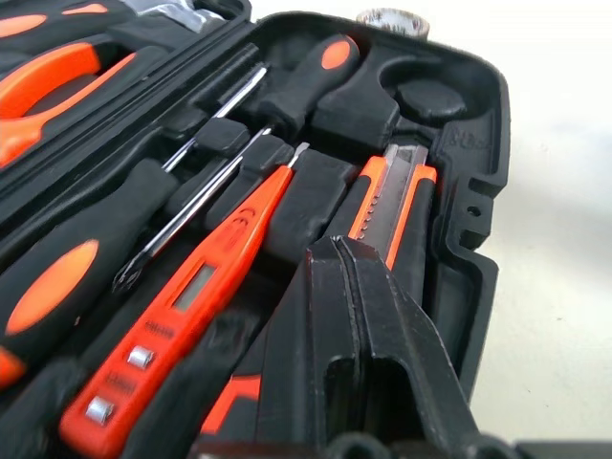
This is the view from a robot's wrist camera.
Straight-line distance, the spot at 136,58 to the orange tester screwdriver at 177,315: 13 cm.
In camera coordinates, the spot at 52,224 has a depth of 12 cm.
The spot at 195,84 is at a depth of 17 cm.
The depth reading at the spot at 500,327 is 13 cm.
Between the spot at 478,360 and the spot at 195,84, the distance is 16 cm.
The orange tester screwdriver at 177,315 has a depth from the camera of 10 cm.
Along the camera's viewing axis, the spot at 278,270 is 13 cm out.
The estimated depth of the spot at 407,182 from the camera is 15 cm.
